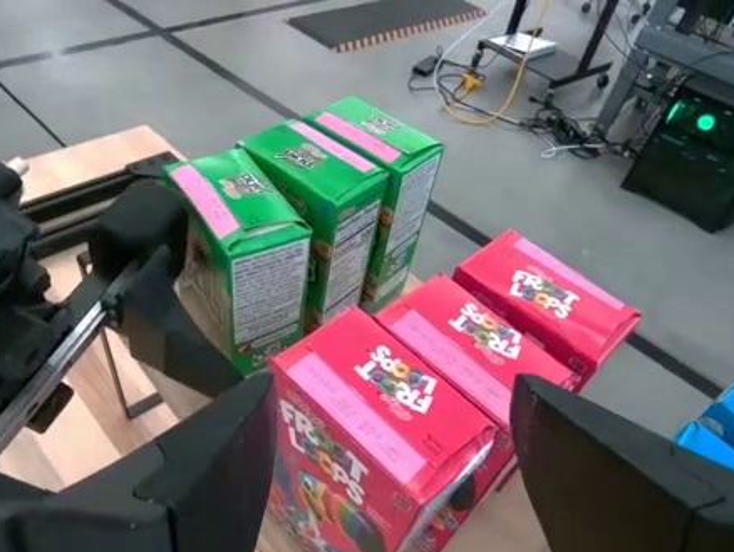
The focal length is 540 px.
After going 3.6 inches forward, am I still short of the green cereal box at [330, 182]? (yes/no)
Yes.
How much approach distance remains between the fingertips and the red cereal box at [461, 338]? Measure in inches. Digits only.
3.7
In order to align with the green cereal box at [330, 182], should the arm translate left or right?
left
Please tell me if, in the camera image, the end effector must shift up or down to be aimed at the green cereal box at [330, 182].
up
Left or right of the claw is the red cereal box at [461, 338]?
right
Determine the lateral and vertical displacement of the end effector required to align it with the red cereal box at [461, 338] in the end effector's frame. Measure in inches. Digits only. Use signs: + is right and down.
[1.3, 1.1]
